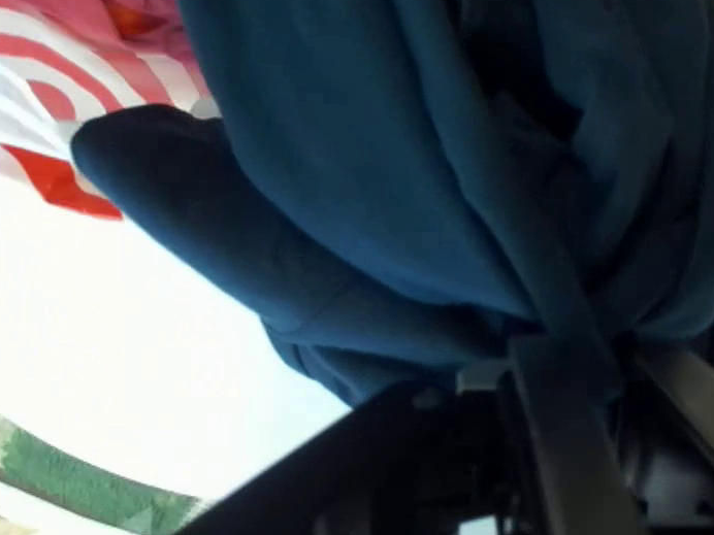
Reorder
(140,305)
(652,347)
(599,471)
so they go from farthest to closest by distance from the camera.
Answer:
(140,305)
(652,347)
(599,471)

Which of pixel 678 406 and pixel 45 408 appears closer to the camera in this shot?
pixel 678 406

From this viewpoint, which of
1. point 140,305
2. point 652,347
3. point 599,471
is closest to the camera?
point 599,471

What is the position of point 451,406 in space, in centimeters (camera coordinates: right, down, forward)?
(1.5, 2.2, 11.9)

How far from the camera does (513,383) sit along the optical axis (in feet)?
0.401

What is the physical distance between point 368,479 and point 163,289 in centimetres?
69.1

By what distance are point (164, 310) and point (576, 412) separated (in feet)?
2.347

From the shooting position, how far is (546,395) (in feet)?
0.373

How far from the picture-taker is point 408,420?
114mm

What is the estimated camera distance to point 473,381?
0.130 m

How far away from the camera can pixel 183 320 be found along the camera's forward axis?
797 mm

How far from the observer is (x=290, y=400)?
909 mm

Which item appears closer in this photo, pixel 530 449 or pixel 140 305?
pixel 530 449

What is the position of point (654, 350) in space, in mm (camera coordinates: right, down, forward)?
(56, 16, 138)

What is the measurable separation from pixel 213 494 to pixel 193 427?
0.144m

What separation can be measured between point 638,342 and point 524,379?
0.034 m

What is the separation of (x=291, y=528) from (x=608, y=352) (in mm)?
72

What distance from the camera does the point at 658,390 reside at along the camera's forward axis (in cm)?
12.3

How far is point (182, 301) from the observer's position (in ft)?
2.564

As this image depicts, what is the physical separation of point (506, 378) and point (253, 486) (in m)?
0.049

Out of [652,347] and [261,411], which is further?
[261,411]

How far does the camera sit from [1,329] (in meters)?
0.773

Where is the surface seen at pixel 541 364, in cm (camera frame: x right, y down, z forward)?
(3.1, 1.6, 12.5)
